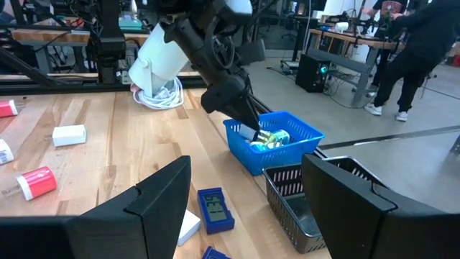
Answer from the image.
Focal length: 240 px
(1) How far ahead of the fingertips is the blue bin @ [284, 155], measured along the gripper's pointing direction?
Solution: approximately 24.7 centimetres
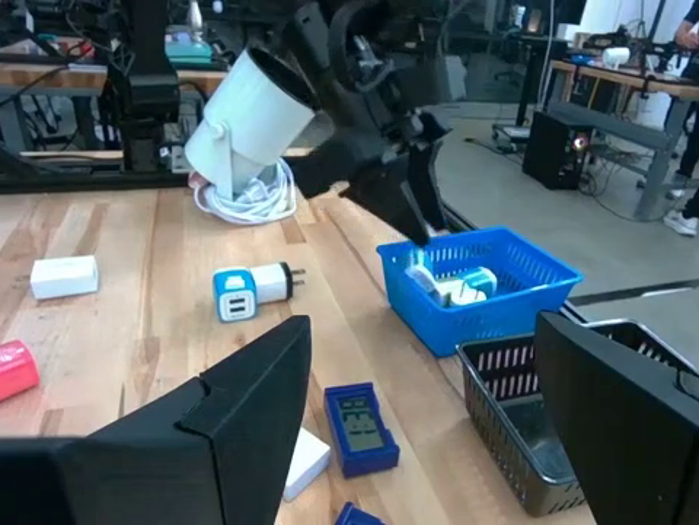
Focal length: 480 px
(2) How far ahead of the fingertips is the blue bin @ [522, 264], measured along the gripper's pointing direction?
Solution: approximately 34.2 centimetres
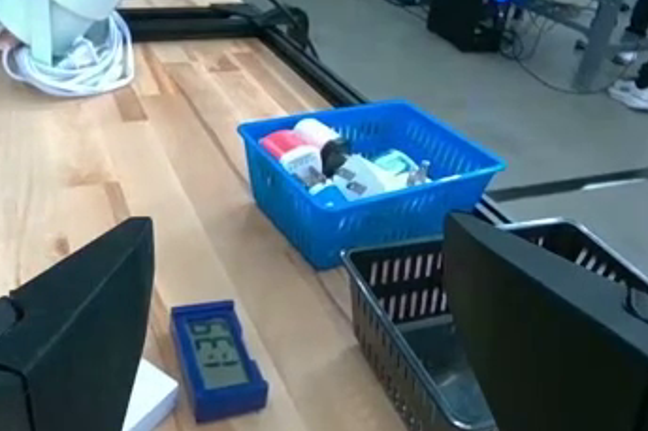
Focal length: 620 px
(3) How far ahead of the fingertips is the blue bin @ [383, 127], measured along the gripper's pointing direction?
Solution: approximately 36.6 centimetres
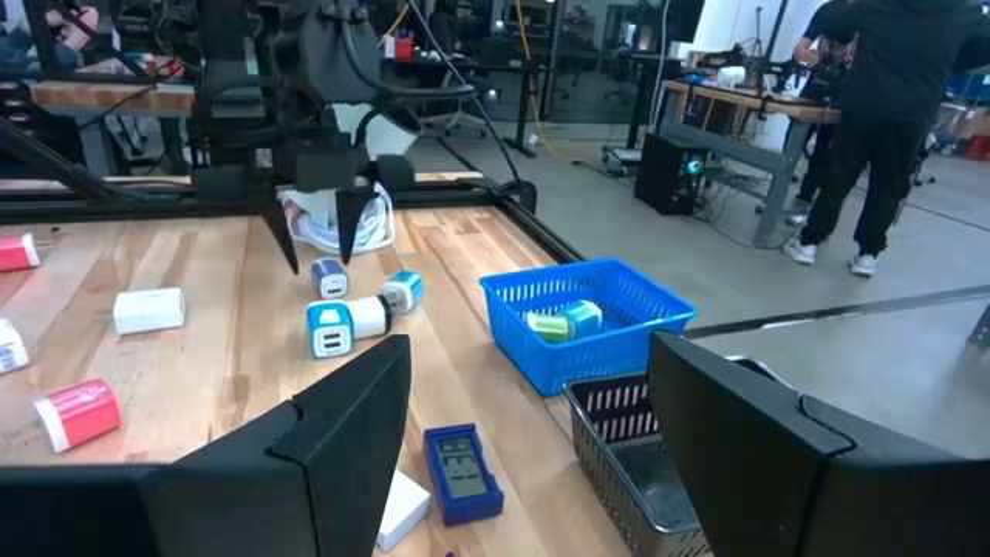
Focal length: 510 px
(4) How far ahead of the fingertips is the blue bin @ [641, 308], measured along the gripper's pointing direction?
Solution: approximately 32.8 centimetres
